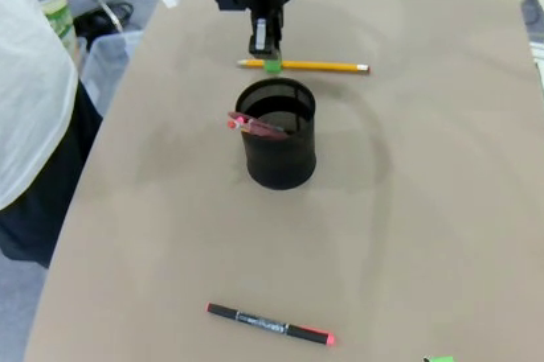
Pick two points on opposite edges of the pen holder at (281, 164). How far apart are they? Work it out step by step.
Physical size ~ 12.5 cm
Opposite edges: (274, 78), (277, 189)
Apparent size = sqrt((277 - 274)**2 + (189 - 78)**2) = 111 px
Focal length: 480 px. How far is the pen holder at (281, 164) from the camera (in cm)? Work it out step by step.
Depth = focal length * physical size / apparent size = 480 * 12.5 / 111 = 54.1 cm
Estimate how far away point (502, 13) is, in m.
0.662
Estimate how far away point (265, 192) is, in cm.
55.2
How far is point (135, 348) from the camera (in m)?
0.487
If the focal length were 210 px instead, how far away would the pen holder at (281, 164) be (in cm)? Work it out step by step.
Depth = focal length * physical size / apparent size = 210 * 12.5 / 111 = 23.6 cm
